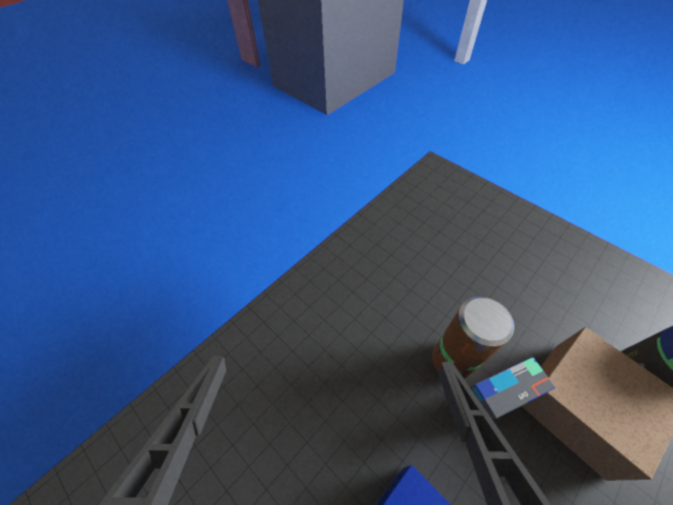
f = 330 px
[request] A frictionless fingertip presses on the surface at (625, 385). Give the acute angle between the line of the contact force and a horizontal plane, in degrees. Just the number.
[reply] 90
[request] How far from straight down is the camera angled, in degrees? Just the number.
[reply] 35
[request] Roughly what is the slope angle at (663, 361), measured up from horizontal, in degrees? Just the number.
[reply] 90
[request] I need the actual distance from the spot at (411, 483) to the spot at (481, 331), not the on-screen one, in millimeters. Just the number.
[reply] 158
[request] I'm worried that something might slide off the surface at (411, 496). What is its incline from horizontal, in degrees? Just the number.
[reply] 0
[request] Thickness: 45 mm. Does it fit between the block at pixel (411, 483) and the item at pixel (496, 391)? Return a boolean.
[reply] True
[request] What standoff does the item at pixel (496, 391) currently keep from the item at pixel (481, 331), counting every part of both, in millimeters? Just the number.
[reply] 17
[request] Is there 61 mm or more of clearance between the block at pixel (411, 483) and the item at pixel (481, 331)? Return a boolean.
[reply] True
